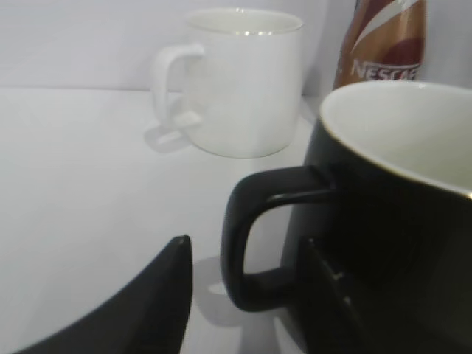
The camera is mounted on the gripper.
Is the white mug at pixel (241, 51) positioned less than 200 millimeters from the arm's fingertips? Yes.
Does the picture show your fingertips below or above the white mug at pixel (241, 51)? Below.
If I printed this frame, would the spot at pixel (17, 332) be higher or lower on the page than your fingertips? Lower.
